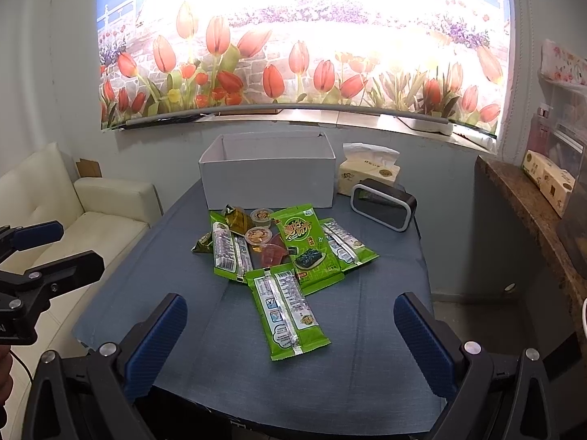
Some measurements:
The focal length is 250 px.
Would a ruler show the large green packet at pixel (291,328) as wider than 16 centimetres?
a: Yes b: No
-> b
Next: the large green packet at pixel (291,328) or the tissue pack at pixel (372,162), which is closer to the camera?
a: the tissue pack b: the large green packet
-> b
Where along the depth axis is the tissue box at pixel (354,171), counting from the camera?
a: 35.4 centimetres b: 54.6 centimetres
-> b
